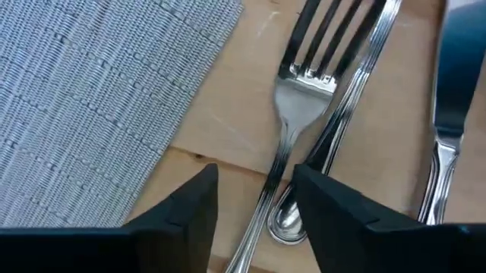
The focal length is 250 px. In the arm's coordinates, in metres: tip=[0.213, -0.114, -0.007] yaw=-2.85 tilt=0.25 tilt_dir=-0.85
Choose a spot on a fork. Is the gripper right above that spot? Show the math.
Fork: at (292, 114)
Going straight down, the gripper lands at: (265, 177)
Error right in the picture ≈ 0.012 m
Error up in the picture ≈ 0.029 m
Picture right, in the arm's axes = (cos(yaw), sin(yaw)) = (cos(-2.85), sin(-2.85)) = (-0.958, -0.287)
Picture up, in the arm's axes = (-sin(yaw), cos(yaw)) = (0.287, -0.958)
Move = error right * picture right + error up * picture up = 0.012 * (-0.958, -0.287) + 0.029 * (0.287, -0.958) = (-0.003, -0.031) m
Goal = tip + move = (0.213, -0.114) + (-0.003, -0.031) = (0.210, -0.145) m
Distance to move = sqrt((-0.003)^2 + (-0.031)^2) = 0.031 m
Lined up (within 0.02 m)? 0.031 >= 0.02, so no
